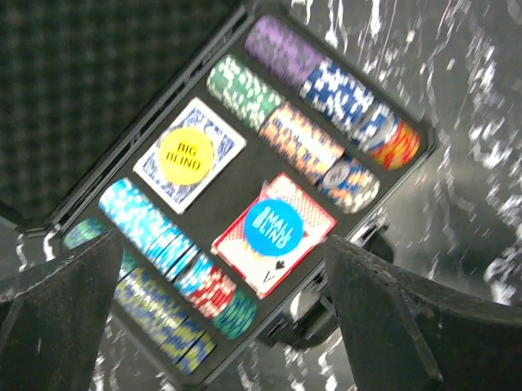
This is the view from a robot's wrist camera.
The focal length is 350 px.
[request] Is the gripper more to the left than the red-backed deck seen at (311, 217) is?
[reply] yes
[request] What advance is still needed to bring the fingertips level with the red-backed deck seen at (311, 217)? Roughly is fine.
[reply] 4 in
